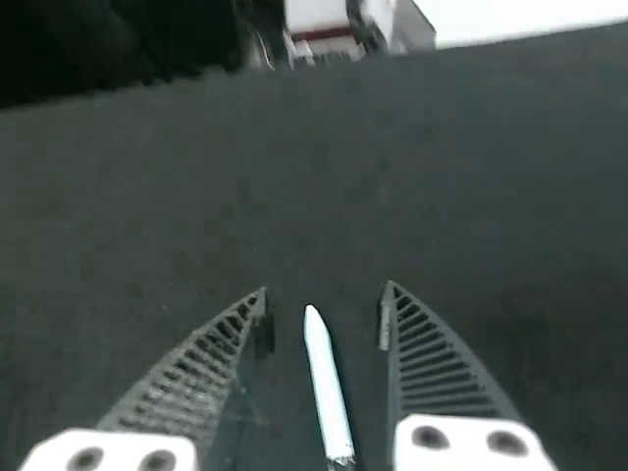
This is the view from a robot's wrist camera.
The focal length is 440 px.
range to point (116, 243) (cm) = 26.5
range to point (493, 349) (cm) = 21.9
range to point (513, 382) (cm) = 21.0
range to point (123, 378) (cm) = 22.1
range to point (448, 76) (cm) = 32.8
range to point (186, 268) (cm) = 25.3
